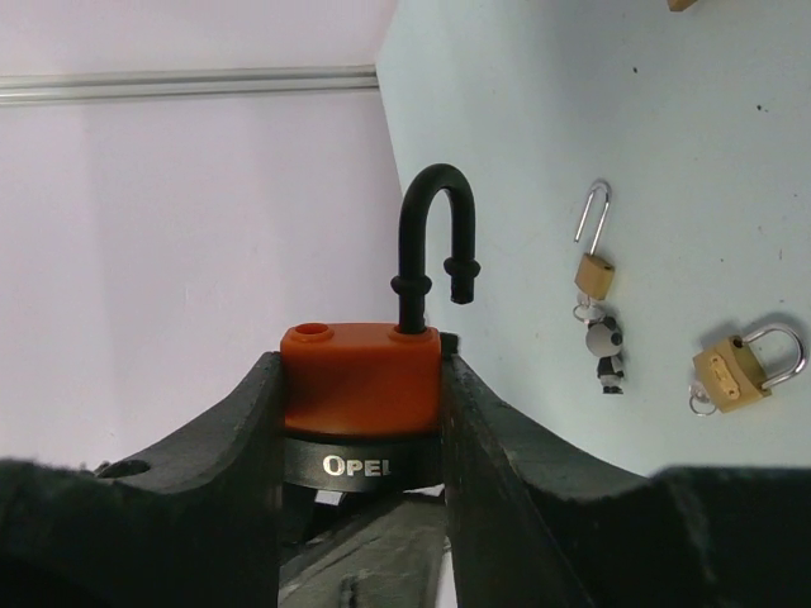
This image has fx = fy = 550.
[request] How far should the jaws open to grab the padlock at pixel [734, 385], in mm?
[reply] 38 millimetres
